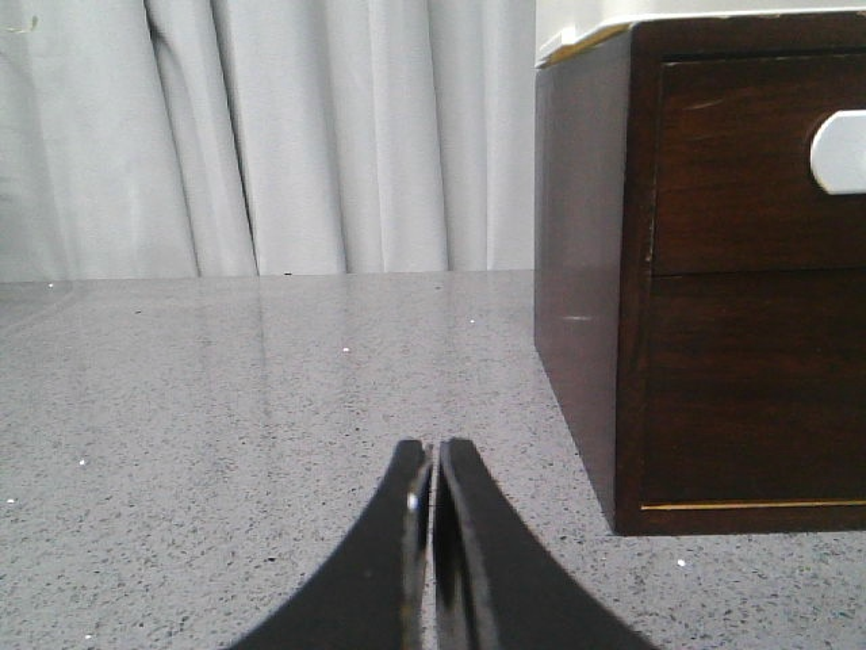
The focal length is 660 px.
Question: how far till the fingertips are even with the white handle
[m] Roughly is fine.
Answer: 0.15

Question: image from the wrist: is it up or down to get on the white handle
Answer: up

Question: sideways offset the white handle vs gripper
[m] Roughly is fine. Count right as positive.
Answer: 0.15

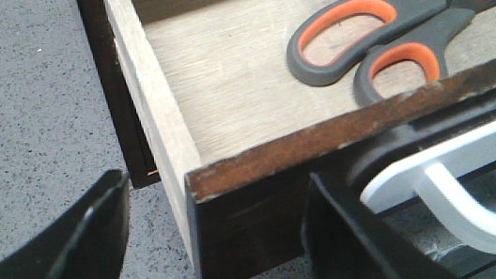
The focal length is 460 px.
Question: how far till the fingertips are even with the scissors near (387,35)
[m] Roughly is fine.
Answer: 0.14

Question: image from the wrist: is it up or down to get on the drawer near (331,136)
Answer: up

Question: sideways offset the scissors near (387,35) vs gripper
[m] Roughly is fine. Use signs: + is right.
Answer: 0.09

